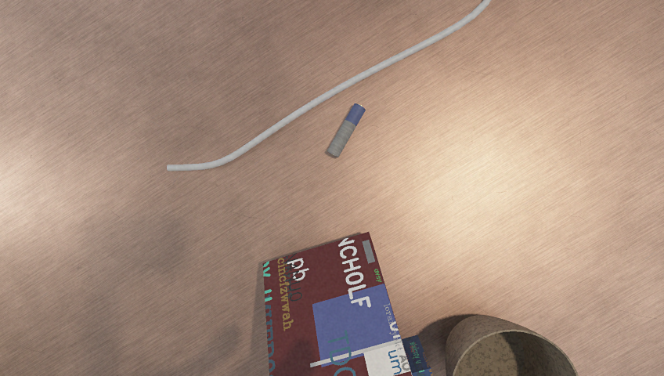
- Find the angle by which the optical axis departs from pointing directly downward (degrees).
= 5
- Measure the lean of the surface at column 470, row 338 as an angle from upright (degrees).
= 5
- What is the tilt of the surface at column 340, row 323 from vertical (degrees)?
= 51
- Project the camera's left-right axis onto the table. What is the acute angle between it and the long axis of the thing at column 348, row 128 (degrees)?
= 60
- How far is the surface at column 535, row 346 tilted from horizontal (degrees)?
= 80
